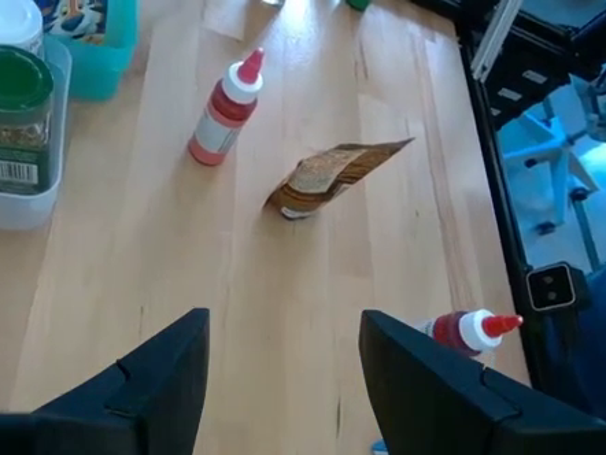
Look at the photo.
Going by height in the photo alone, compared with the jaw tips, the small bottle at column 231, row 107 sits higher.
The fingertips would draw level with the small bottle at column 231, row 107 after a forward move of 24.8 cm.
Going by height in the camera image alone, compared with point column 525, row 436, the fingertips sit higher.
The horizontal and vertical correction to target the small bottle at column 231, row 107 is 2.0 cm to the left and 4.3 cm up.
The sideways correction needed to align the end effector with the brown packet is 5.5 cm to the right.
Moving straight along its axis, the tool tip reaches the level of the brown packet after 24.9 cm.
